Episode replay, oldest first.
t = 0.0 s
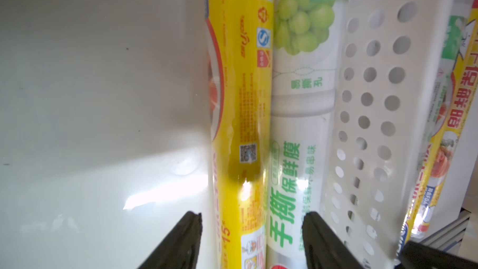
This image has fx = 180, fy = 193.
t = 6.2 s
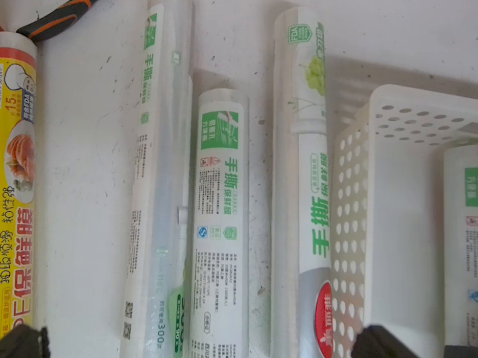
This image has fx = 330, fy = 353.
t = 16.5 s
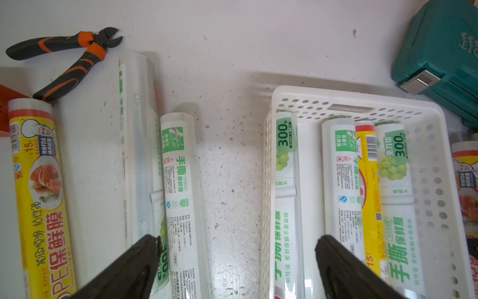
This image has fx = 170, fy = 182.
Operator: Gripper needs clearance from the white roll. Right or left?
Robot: Right.
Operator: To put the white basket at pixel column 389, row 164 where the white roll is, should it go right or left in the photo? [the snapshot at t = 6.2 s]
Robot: Left.
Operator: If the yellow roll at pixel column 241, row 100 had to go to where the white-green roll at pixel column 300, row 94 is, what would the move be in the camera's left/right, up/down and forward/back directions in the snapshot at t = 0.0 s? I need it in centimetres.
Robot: 3.6 cm to the right, 0.5 cm up, 1.3 cm forward.
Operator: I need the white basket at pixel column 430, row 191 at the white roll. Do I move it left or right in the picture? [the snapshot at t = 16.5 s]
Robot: Left.
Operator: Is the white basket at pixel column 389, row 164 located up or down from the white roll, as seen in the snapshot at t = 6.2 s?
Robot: Up.
